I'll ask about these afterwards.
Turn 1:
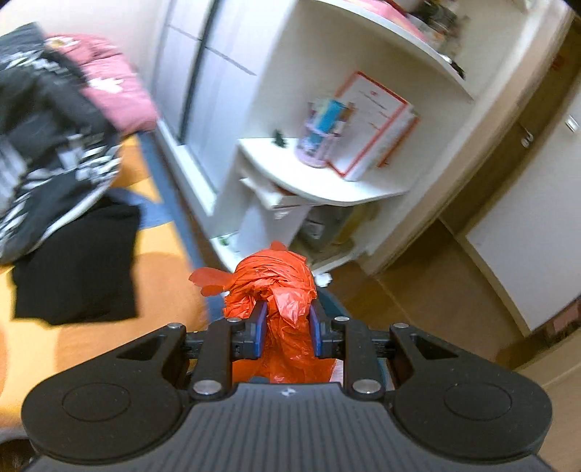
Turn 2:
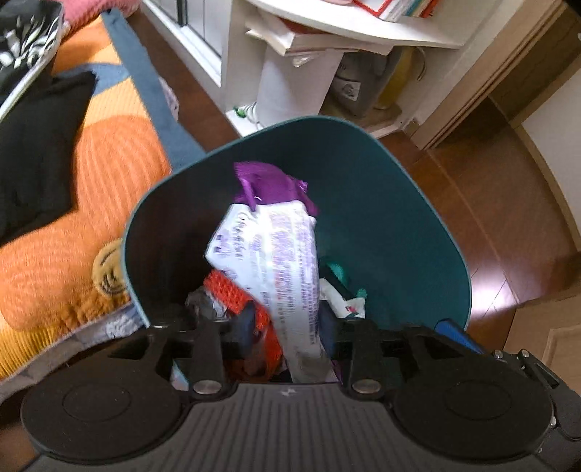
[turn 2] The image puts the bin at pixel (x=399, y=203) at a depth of 9 inches.
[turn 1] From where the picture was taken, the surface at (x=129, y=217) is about 15 inches away.
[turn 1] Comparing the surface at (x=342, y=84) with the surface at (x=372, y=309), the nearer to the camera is the surface at (x=342, y=84).
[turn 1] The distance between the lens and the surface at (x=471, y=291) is 56 inches.
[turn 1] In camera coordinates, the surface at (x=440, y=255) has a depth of 60 inches.
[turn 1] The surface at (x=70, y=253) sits 11 inches from the camera.
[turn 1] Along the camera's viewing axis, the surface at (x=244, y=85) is 26 inches out.
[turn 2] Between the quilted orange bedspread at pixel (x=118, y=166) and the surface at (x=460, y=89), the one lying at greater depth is the surface at (x=460, y=89).
